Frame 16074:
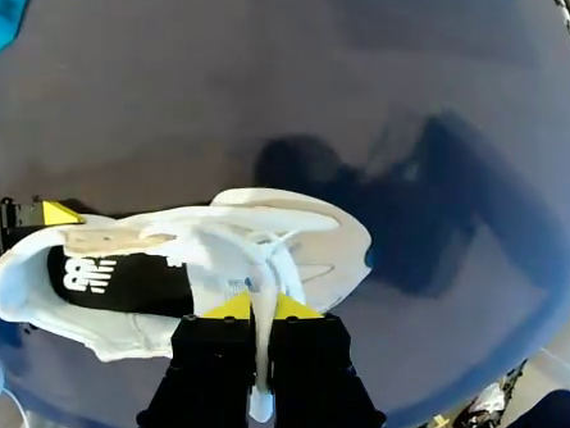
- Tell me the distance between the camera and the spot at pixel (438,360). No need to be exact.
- ~10 inches
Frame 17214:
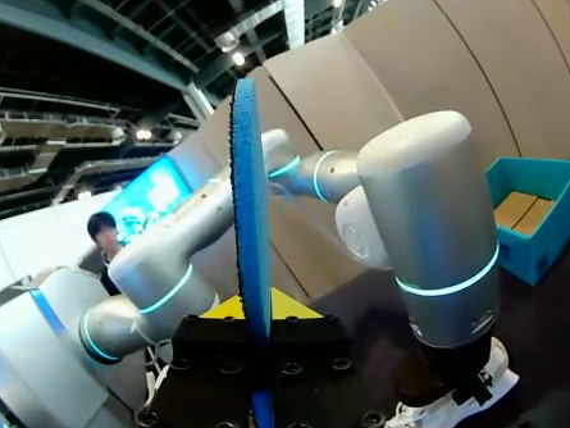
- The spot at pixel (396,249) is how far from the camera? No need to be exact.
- ~7 inches
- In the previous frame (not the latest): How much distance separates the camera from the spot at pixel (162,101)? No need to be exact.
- ~8 inches
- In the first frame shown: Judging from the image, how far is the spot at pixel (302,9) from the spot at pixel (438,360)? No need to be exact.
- ~17 inches
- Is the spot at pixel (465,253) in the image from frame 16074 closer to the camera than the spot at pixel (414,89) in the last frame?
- yes
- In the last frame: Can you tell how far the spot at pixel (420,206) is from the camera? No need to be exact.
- ~6 inches
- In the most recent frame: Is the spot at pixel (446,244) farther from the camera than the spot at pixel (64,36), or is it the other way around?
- the spot at pixel (64,36)
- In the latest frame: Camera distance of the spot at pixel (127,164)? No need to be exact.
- ~222 inches
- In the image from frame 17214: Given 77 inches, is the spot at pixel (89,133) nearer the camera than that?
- no
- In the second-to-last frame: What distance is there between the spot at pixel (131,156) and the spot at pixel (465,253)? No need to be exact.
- ~14 inches
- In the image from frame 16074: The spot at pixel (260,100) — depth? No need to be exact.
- ~8 inches
